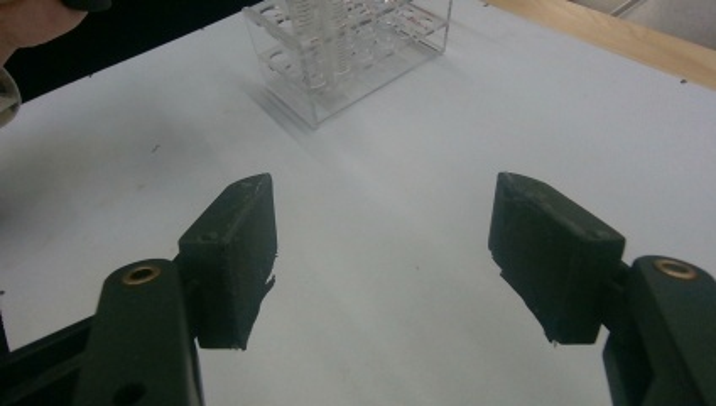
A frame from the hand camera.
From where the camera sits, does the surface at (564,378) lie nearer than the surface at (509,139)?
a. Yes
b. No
a
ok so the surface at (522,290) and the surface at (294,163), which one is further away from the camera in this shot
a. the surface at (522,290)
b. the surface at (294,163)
b
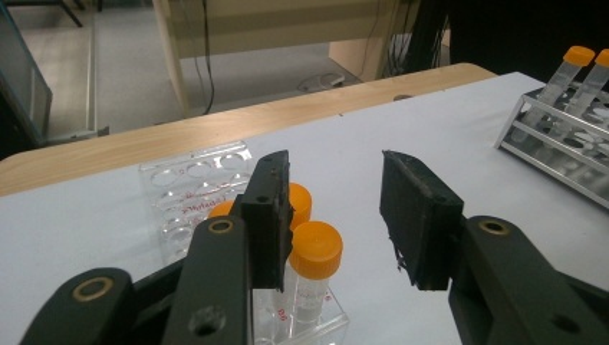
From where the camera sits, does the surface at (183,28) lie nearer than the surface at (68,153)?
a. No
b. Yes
a
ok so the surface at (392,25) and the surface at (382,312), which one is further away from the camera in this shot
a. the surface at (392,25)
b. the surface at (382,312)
a
